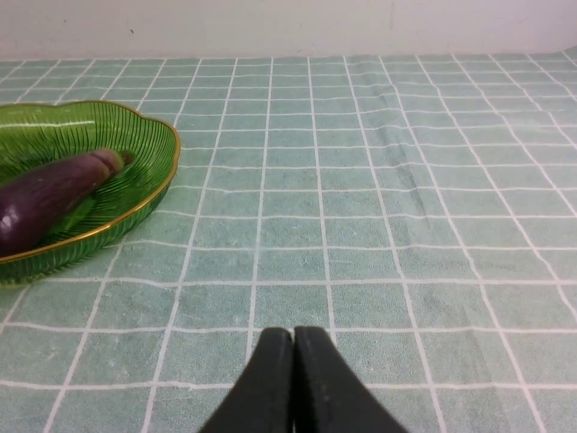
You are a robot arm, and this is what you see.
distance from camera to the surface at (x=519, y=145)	52cm.
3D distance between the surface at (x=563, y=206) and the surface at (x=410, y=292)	17cm.
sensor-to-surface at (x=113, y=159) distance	45cm.
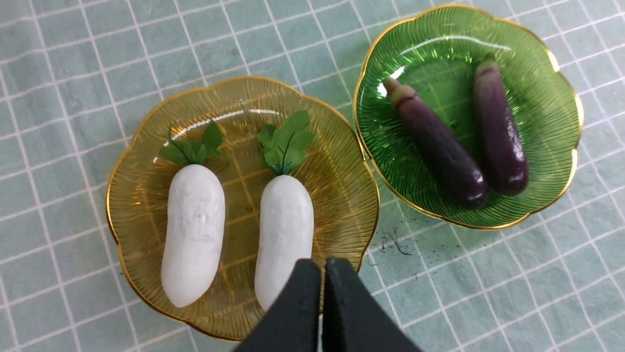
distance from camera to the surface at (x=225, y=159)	45cm.
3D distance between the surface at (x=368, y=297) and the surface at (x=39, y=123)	46cm.
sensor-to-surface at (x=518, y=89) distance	50cm.
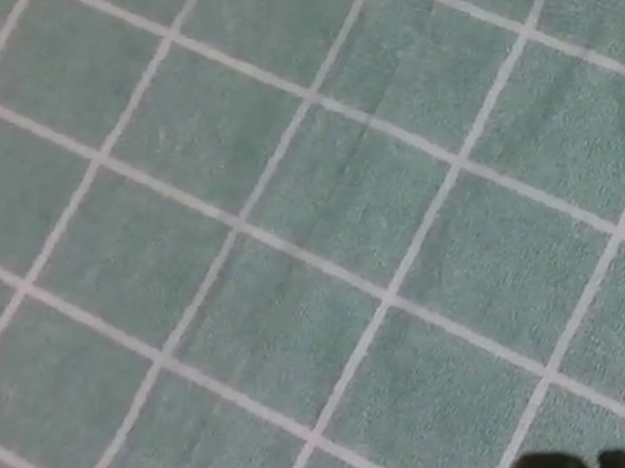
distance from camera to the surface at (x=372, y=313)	36cm.
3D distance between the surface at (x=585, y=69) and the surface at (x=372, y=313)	8cm.
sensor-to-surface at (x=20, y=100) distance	42cm.
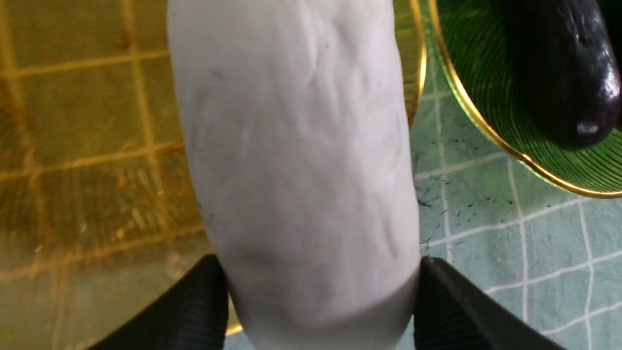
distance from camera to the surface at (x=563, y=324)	28cm.
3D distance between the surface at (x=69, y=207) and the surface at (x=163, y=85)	7cm.
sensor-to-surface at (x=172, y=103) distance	20cm.
